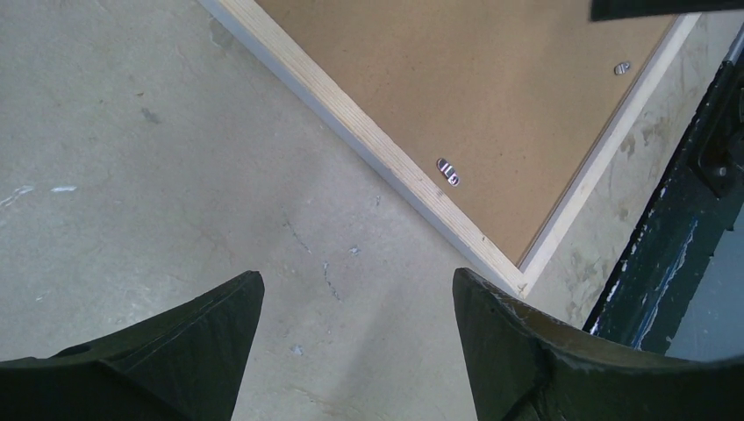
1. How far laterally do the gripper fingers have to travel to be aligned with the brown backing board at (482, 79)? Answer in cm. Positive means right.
8.1
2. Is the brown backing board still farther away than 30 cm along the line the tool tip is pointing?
nope
